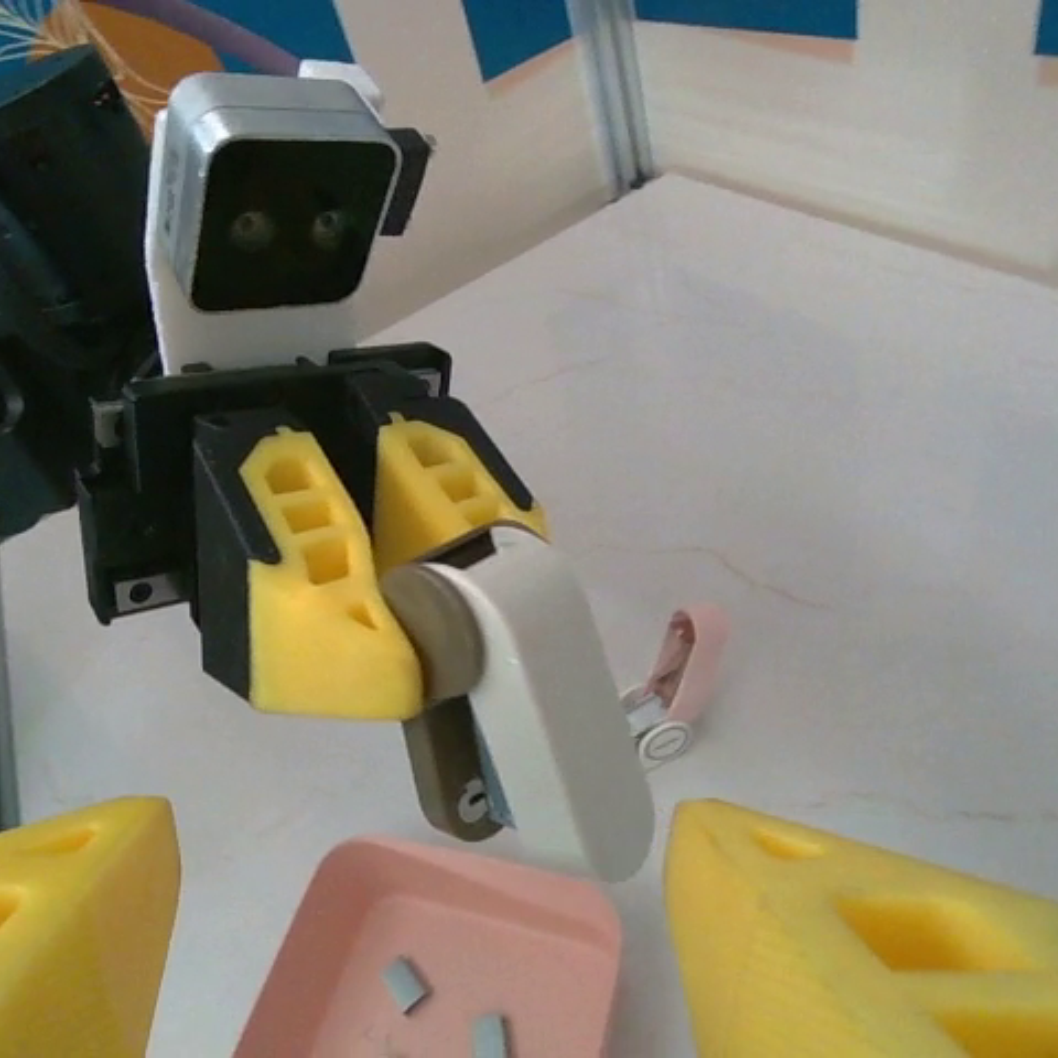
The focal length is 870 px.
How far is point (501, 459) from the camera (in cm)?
20.1
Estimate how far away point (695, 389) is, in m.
0.580
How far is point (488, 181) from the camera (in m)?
0.837
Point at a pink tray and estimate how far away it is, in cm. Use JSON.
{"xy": [558, 913], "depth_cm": 34.1}
